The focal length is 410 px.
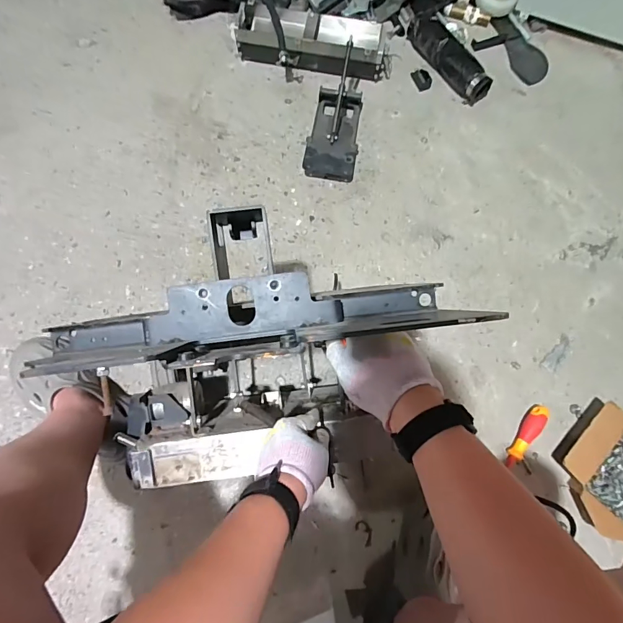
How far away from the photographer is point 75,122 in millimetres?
950

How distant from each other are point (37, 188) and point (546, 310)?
1.118m

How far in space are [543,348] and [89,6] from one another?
1348mm

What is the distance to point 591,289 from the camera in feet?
2.797

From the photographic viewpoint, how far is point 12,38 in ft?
3.386

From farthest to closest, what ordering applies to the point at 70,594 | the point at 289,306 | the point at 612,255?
the point at 612,255 → the point at 70,594 → the point at 289,306

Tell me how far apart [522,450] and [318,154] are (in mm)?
711

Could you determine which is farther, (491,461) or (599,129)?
(599,129)

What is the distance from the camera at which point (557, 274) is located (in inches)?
33.93

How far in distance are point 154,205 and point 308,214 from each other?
0.337 metres

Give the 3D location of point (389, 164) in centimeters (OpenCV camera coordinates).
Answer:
(17.6, -33.1, 93.4)

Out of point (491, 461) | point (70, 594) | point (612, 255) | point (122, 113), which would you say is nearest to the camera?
point (491, 461)

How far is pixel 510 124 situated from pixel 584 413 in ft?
2.128

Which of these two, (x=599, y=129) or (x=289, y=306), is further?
(x=599, y=129)

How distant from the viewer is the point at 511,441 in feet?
2.521

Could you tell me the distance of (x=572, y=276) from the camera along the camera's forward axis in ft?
2.827

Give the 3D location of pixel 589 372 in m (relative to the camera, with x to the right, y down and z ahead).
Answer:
(0.549, 0.122, 0.812)

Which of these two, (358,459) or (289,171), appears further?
(289,171)

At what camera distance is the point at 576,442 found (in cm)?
73.8

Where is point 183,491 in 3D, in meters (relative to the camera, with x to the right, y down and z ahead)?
(-0.229, 0.324, 0.728)

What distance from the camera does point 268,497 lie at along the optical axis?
38.4 centimetres

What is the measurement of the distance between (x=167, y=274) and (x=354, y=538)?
62.7cm

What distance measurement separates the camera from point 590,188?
0.901 meters
